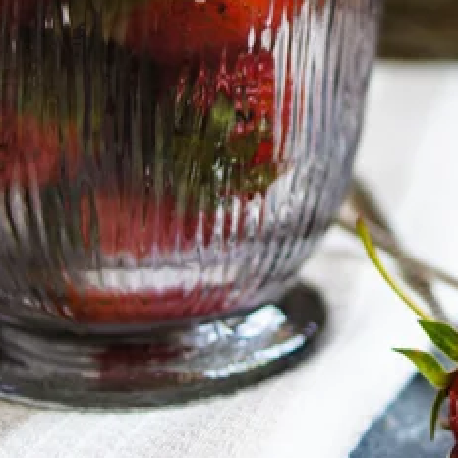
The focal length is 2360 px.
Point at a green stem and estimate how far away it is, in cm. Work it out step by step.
Pixel: (384, 270)
Edge pixels: (356, 221), (419, 317)
Apparent size = √((419 − 356)² + (317 − 221)²) = 115 px
Real size ≈ 1.9 cm
Depth = focal length × real size / apparent size = 2360 × 1.9 / 115 = 39.0 cm
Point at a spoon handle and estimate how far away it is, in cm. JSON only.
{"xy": [425, 266], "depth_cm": 44.9}
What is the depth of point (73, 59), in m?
0.372
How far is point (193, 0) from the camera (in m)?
0.370
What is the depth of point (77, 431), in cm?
37.9
